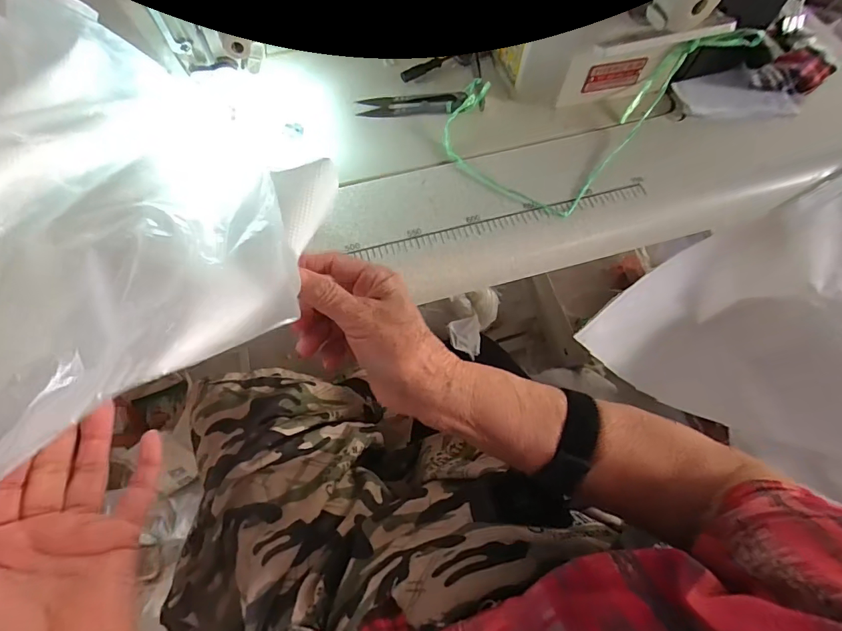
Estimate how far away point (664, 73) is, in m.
0.35
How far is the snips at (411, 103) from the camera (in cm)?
41.1
